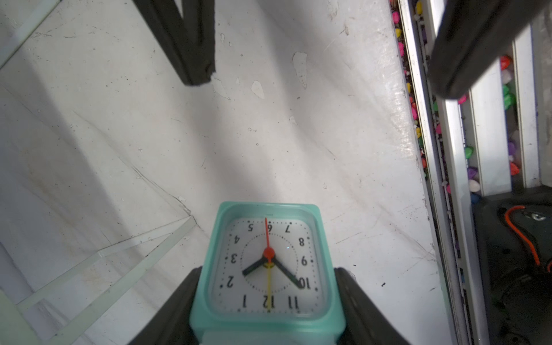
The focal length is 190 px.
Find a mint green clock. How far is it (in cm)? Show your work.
Pixel: (267, 298)
Edges: (201, 273), (333, 273)
Apparent size = 333 - 201 = 132 px
Actual size: about 5.9 cm
Depth = focal length * actual size / apparent size = 190 * 5.9 / 132 = 8.5 cm
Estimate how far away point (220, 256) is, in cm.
9.3
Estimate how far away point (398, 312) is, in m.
0.23
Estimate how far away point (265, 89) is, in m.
0.20
